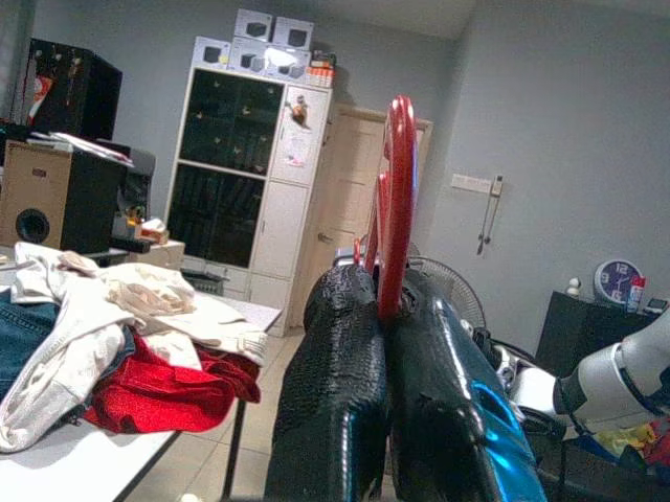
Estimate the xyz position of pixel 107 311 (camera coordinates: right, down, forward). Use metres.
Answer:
(-0.338, 0.090, 0.618)

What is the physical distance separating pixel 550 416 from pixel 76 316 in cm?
59.0

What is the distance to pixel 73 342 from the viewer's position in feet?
1.786

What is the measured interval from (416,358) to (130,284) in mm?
713

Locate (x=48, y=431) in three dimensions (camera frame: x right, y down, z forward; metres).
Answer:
(-0.333, 0.208, 0.486)

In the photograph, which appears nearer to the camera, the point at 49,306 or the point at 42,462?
the point at 42,462

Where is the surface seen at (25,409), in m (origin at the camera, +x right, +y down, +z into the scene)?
(-0.342, 0.175, 0.463)

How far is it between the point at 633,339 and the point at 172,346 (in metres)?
0.618

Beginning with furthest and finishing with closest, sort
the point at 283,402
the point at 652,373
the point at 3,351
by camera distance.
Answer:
the point at 3,351, the point at 652,373, the point at 283,402

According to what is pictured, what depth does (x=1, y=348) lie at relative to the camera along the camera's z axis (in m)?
0.539

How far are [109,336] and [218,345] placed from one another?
21.5cm

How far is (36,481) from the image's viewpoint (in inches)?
16.19

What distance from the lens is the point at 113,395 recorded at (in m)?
0.554

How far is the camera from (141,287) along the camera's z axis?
69.6 centimetres

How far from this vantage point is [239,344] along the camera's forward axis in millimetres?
788

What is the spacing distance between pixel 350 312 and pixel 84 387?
0.556 m

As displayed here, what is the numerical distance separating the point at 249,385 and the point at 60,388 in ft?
1.229

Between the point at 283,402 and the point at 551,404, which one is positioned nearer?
the point at 283,402

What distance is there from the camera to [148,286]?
72.0 cm

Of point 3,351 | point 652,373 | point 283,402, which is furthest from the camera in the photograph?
point 3,351

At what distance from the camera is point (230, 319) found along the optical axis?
2.888 ft

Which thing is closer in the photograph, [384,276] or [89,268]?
[384,276]

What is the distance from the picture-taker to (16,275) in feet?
2.083
